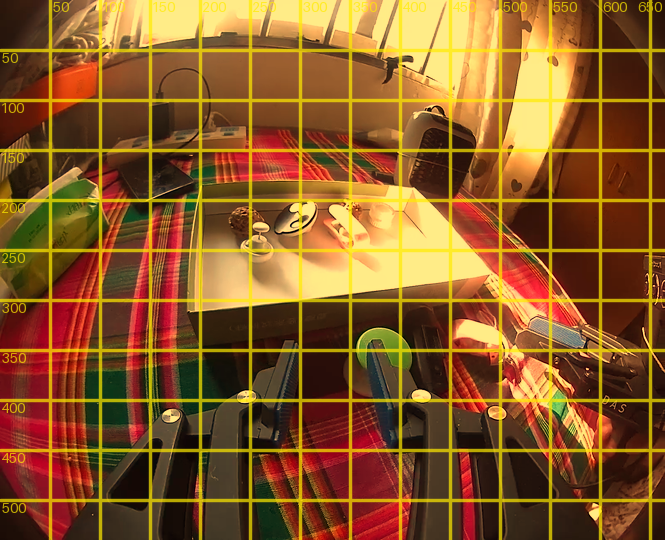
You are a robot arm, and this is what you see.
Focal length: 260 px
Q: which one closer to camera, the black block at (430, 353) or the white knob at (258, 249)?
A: the black block
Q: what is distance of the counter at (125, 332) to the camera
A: 131 mm
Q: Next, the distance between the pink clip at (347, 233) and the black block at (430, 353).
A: 129 mm
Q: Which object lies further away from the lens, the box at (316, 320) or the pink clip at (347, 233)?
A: the pink clip
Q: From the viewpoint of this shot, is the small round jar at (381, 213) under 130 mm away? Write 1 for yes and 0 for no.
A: 0
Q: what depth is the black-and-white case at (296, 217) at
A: 223 mm
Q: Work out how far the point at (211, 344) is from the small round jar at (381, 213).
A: 207 mm
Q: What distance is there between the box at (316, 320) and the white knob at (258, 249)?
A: 73 mm
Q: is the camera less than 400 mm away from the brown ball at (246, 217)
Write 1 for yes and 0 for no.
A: 1
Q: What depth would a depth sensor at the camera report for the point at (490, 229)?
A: 367 mm
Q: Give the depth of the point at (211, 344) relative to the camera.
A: 144 mm
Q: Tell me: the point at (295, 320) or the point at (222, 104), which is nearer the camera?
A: the point at (295, 320)
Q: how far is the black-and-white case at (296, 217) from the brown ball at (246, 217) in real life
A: 47 mm
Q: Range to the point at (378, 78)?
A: 467 mm
